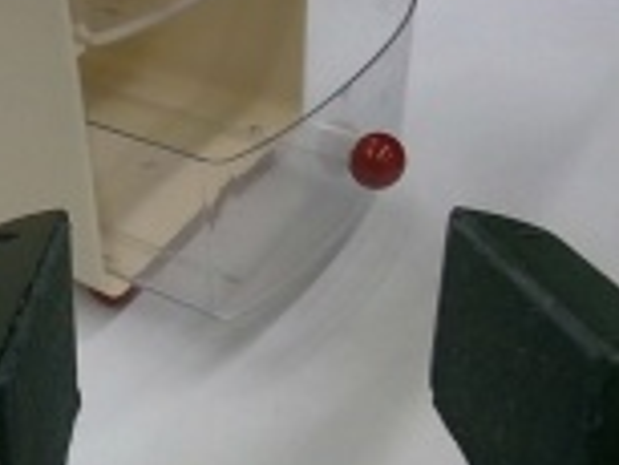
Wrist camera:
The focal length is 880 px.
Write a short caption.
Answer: A robot gripper near a clear curved drawer with a round red knob.
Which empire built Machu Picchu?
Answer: The Inca Empire
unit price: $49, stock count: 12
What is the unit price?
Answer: The unit price is $49.
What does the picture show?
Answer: Two dark gripper fingers frame a cream-coloured cabinet with a clear, curved plastic front and a shiny red ball-shaped knob, on a pale surface.
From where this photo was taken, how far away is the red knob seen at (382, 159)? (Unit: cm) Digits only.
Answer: 27.1
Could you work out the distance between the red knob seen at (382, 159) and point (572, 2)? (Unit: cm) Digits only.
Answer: 26.5
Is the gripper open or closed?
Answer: The gripper is open.
